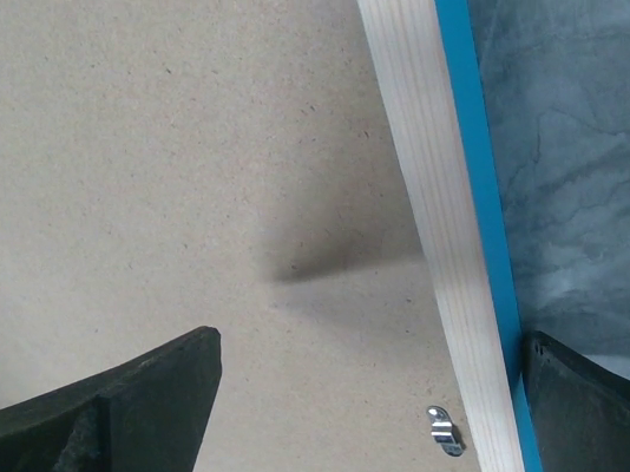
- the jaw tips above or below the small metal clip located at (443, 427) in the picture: above
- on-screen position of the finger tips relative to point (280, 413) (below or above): above
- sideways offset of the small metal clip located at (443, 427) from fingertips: 2.5 centimeters to the right
